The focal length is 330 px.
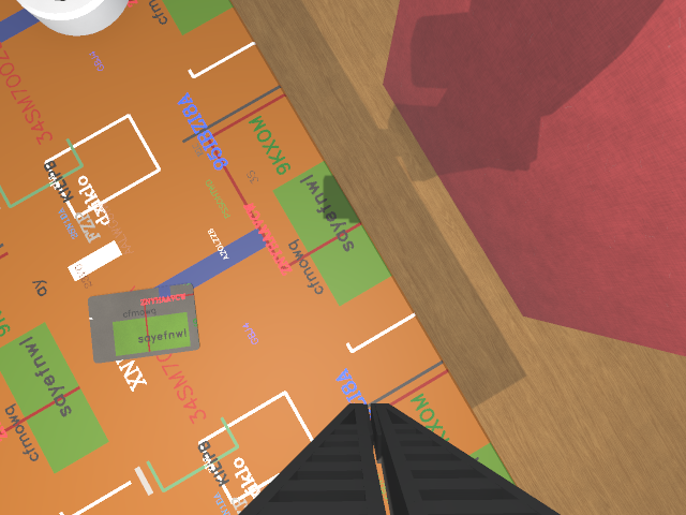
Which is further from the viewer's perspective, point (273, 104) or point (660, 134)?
point (660, 134)

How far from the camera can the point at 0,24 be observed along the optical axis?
277 mm

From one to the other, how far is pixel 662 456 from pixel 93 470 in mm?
1233

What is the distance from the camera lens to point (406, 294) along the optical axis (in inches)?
34.21

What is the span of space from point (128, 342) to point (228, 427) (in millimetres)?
106

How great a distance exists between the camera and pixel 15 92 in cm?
27.4

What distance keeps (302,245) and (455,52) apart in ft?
1.62

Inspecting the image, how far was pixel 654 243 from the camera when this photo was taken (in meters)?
0.40

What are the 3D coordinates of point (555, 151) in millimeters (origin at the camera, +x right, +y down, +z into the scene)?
(306, -152, 469)

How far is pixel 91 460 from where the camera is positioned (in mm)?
260

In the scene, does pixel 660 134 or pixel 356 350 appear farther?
pixel 660 134

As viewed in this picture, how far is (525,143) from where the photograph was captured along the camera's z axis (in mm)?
515

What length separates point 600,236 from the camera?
477 mm

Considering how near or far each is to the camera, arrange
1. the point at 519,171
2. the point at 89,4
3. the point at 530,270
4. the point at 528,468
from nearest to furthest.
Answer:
the point at 89,4, the point at 519,171, the point at 530,270, the point at 528,468

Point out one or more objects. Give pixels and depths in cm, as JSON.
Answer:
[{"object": "card", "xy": [143, 323], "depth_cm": 26.4}]

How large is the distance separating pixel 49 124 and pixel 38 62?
0.06 m

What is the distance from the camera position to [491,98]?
20.93 inches

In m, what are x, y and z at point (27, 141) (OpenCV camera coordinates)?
(-0.263, -0.097, 0.272)
